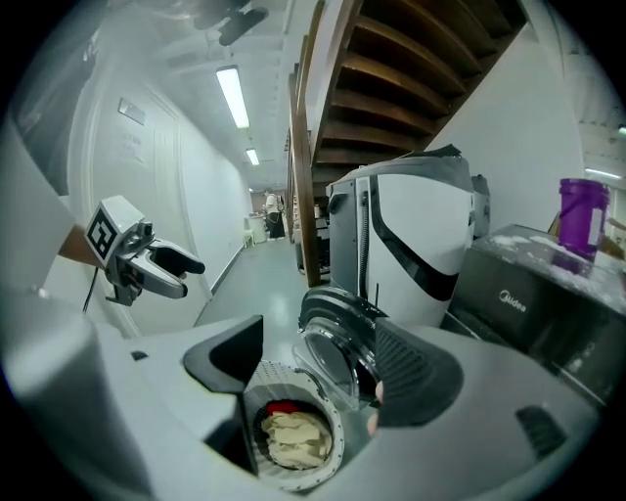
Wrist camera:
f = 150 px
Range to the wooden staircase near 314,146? 1111 millimeters.
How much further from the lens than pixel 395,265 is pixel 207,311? 848 millimeters.
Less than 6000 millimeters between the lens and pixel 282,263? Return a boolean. True
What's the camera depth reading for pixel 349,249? 679 millimeters.
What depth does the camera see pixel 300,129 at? 1172 millimeters.
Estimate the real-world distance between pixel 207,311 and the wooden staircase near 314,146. 1985 millimeters.
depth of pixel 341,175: 1568 millimeters.
